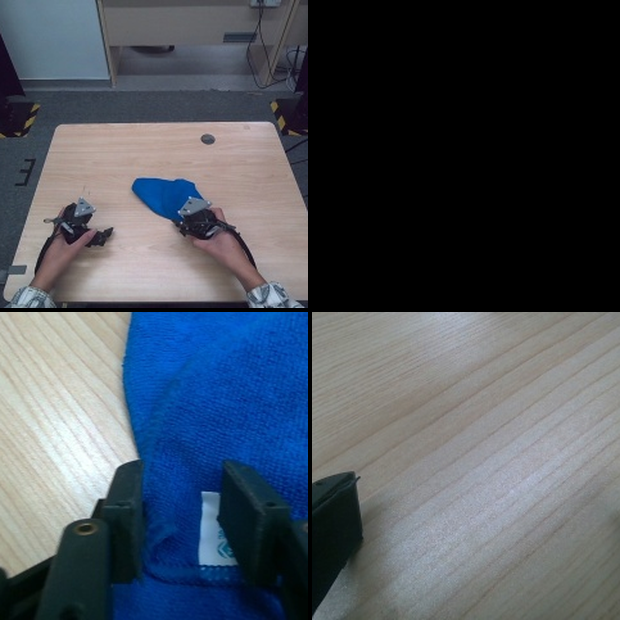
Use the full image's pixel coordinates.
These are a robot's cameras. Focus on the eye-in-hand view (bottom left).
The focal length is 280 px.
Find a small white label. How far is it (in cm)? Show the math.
Location: (211, 534)
Endpoints: (217, 493), (217, 565)
Size in the image = 565 - 493 = 72 px
Real size ≈ 2.5 cm
Depth = focal length × real size / size in the image = 280 × 2.5 / 72 = 9.7 cm
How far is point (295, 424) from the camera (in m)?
0.12
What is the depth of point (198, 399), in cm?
11.8
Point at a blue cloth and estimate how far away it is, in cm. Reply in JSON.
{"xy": [284, 394], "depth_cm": 12.5}
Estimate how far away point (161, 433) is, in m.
0.11
